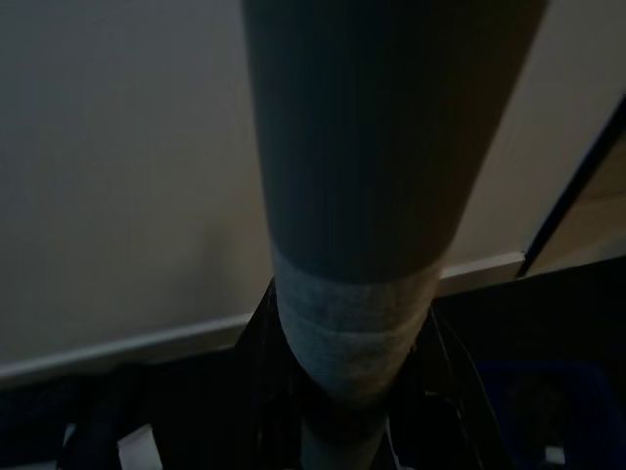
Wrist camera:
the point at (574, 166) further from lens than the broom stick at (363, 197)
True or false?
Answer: true
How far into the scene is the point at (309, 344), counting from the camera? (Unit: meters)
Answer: 0.062m from the camera.
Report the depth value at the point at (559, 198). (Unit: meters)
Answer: 0.663m from the camera.
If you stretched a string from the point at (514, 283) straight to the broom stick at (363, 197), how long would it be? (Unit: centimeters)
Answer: 86.5cm or so.
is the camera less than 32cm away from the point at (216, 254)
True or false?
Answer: false
